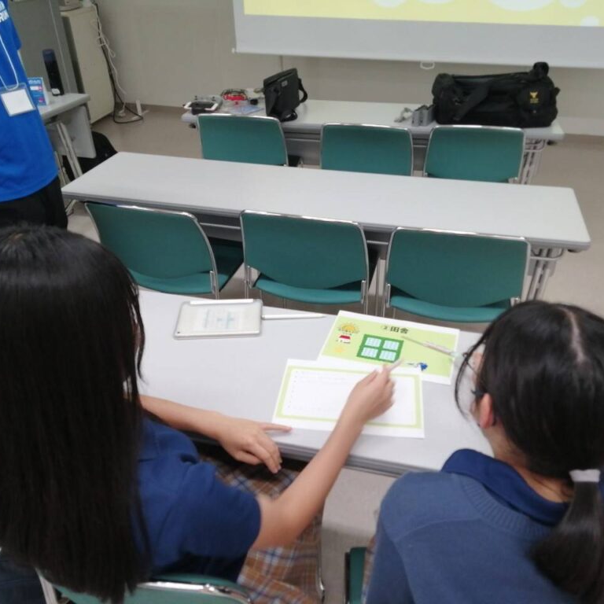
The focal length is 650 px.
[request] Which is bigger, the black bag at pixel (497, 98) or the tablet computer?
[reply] The black bag.
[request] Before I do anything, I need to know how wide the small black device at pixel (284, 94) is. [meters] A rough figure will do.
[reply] Approx. 0.2 metres.
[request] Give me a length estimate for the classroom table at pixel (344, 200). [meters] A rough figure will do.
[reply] Approx. 1.7 metres.
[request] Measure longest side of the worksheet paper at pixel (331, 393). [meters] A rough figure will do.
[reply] Approx. 0.3 metres.
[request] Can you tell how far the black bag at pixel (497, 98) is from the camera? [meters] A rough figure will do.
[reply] Approx. 3.1 metres.
